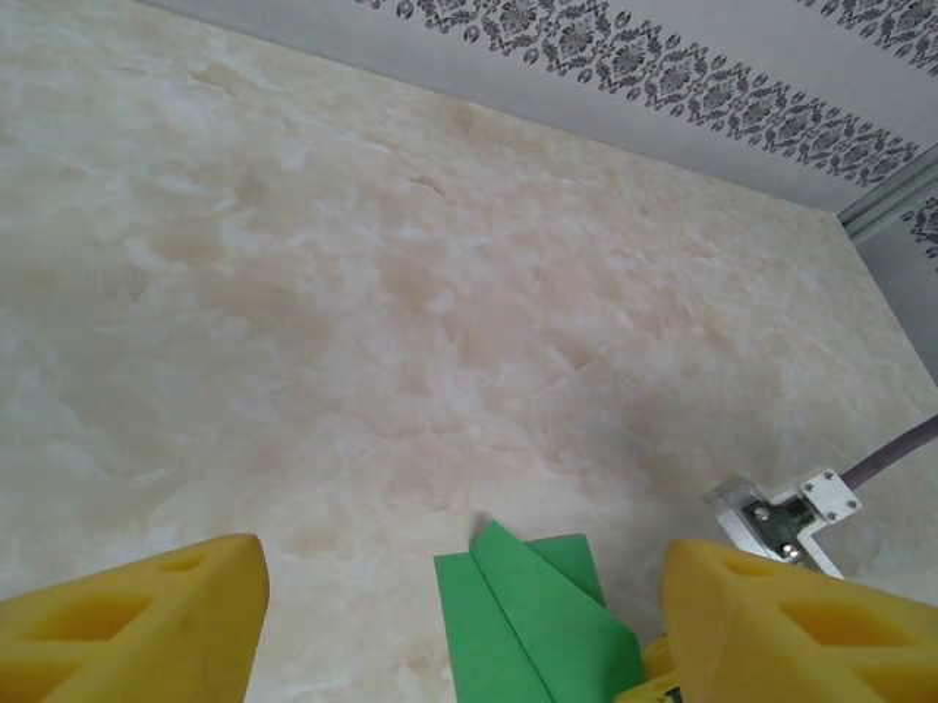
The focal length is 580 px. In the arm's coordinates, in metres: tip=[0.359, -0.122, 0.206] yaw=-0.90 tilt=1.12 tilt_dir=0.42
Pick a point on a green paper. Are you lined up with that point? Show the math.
Green paper: pixel (584, 655)
Going straight down, the gripper lands at: (254, 674)
Error right in the picture ~ 0.156 m
Error up in the picture ~ 0.014 m
Picture right, in the arm's axes = (cos(yaw), sin(yaw)) = (cos(-0.90), sin(-0.90)) = (0.622, -0.783)
Picture up, in the arm's axes = (-sin(yaw), cos(yaw)) = (0.783, 0.622)
Move = error right * picture right + error up * picture up = 0.156 * (0.622, -0.783) + 0.014 * (0.783, 0.622) = (0.108, -0.113) m
Goal = tip + move = (0.359, -0.122) + (0.108, -0.113) = (0.467, -0.235) m
Distance to move = sqrt(0.108**2 + (-0.113)**2) = 0.156 m
Lined up (within 0.02 m)? 0.156 >= 0.02, so no
